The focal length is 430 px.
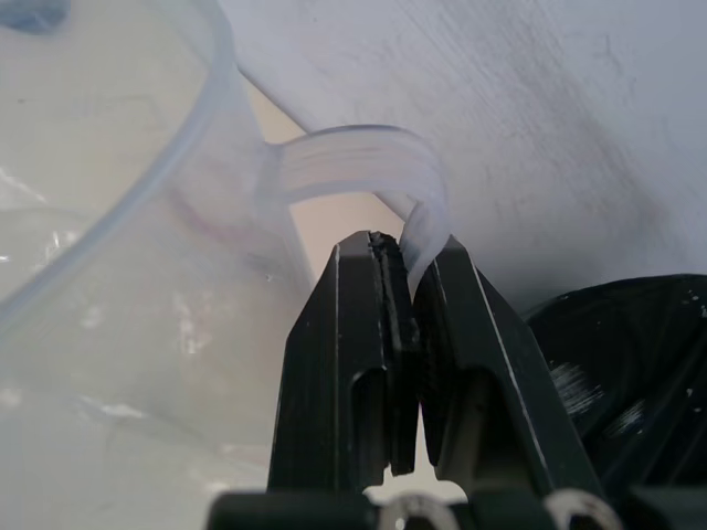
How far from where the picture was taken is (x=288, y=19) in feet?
1.394

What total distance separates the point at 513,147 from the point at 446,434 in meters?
0.482

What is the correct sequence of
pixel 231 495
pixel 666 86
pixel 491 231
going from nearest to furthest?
1. pixel 231 495
2. pixel 666 86
3. pixel 491 231

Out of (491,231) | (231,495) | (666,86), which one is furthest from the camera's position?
(491,231)

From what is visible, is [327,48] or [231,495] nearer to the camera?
[231,495]

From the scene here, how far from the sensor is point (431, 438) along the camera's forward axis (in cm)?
6.8

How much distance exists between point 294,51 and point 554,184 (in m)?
0.330

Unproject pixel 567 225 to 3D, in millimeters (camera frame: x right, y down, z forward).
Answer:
(276, -44, 552)

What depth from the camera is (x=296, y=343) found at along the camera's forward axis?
0.207ft

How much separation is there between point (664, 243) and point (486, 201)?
0.752 feet

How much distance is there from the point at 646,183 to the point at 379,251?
1.730ft

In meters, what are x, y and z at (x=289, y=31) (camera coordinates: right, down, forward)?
(-0.061, -0.229, 0.434)

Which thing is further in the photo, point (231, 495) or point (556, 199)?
point (556, 199)

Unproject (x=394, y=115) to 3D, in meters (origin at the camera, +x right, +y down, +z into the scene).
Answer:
(0.050, -0.163, 0.489)

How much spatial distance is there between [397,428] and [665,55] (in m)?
0.460

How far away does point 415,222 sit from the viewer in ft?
0.251

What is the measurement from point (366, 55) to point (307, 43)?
61mm

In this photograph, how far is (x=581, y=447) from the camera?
0.062 m

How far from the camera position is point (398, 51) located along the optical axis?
1.435 feet

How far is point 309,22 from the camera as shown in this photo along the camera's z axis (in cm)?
42.8

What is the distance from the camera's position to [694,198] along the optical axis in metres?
0.483

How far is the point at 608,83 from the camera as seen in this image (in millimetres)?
408

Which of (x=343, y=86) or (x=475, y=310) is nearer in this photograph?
(x=475, y=310)
